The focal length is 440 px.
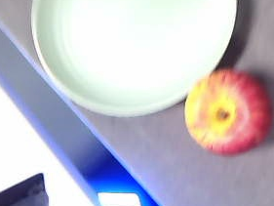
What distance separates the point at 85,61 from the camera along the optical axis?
1.446 feet

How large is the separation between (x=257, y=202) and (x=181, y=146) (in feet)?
0.277

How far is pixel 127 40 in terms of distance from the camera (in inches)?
17.11

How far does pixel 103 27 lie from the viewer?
0.444m

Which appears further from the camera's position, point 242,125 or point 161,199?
point 161,199

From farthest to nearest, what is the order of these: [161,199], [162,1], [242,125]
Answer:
[162,1]
[161,199]
[242,125]

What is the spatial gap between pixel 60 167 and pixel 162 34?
0.531 ft

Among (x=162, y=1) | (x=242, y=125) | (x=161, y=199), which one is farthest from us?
(x=162, y=1)

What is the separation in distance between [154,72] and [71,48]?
3.42 inches

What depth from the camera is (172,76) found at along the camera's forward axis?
1.353 feet

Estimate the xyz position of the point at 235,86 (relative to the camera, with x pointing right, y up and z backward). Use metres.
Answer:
(0.075, 0.013, -0.330)

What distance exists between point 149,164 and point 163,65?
0.094m

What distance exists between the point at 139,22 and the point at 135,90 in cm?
6.7

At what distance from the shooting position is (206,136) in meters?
0.336

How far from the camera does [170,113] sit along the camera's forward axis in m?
0.412

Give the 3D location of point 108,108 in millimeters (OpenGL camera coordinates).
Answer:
(-25, -5, -408)

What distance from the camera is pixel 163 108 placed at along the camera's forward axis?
41.5 cm

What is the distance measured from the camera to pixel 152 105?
0.396m

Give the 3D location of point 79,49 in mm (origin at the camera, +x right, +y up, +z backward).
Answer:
(-55, 53, -444)

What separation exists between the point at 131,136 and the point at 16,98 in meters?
0.130

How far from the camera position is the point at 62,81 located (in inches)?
16.90

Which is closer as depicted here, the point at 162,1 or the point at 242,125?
the point at 242,125
